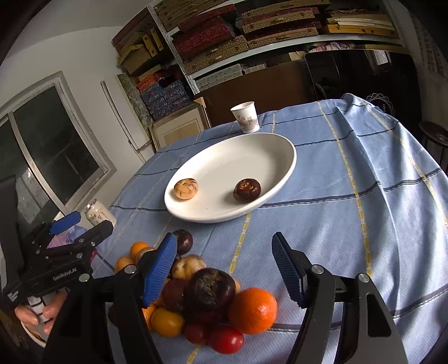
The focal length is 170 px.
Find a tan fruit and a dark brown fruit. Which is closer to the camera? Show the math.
Tan fruit: pixel (186, 188), depth ≈ 30.6 cm
Dark brown fruit: pixel (247, 189), depth ≈ 24.3 cm
Compare the depths: 24.3 < 30.6
Answer: dark brown fruit
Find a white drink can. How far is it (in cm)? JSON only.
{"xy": [98, 214], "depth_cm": 35.0}
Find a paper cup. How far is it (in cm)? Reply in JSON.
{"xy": [246, 116], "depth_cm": 44.8}
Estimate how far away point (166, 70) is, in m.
1.419
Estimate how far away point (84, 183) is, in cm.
107.0
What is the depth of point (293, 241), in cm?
18.3
